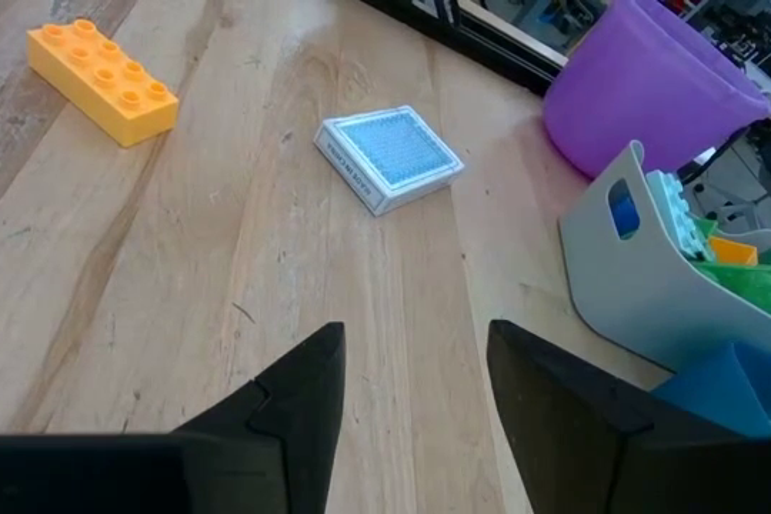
- my fingertips and the orange brick at [103, 80], less than 360mm apart?
- Yes.
